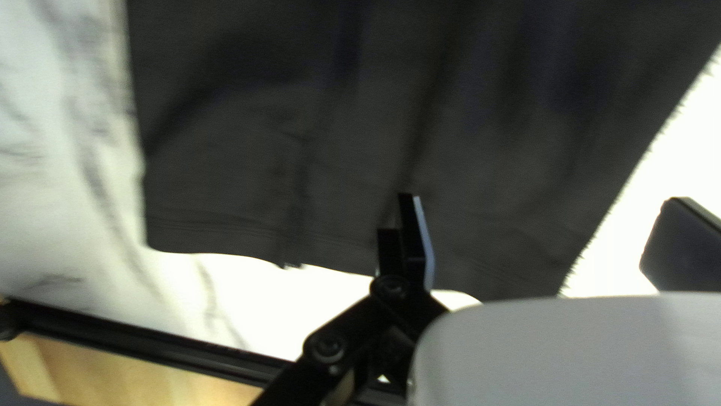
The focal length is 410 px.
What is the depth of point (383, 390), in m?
0.322
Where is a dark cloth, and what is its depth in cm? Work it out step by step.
Pixel: (486, 106)
Endpoints: (144, 150), (644, 150)
Size in pixels = 644 − 144 = 500 px
Physical size ≈ 23.7 cm
Distance = focal length × physical size ÷ size in pixels = 410 × 23.7 ÷ 500 = 19.4 cm
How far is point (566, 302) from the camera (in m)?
0.076
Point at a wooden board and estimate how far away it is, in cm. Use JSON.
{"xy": [68, 374], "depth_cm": 39.7}
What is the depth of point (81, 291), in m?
0.311
